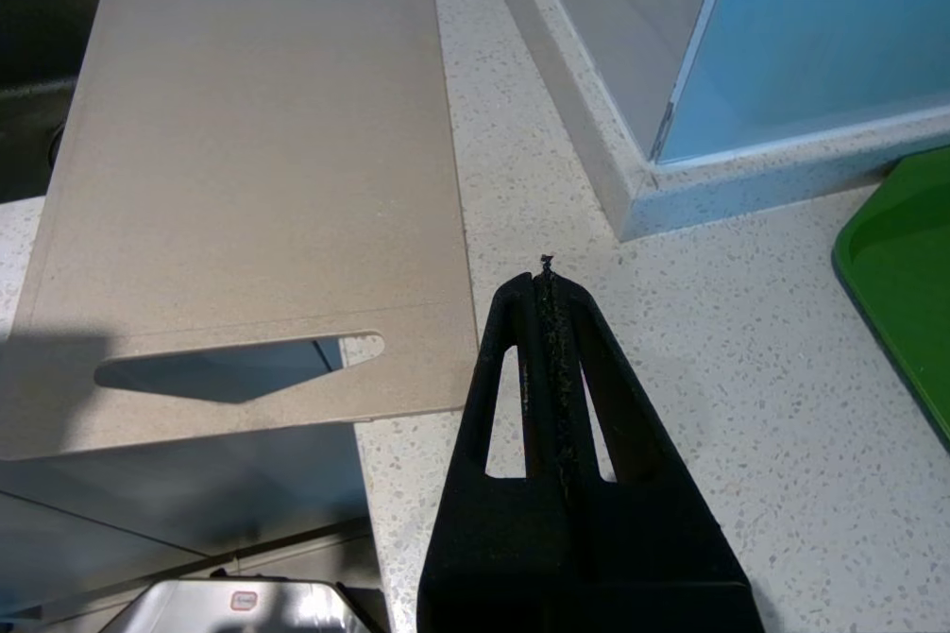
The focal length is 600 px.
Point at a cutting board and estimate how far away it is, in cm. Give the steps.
Position in the image: (251, 224)
Endpoints: (41, 222), (456, 175)
Span in pixels = sqrt((456 - 41)^2 + (222 - 175)^2) = 418 px
Real span: about 24.9 cm
Distance from the camera = focal length * real span / span in pixels = 600 * 24.9 / 418 = 35.7 cm
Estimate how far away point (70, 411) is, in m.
0.304
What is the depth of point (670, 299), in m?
0.329
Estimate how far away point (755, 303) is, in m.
0.329
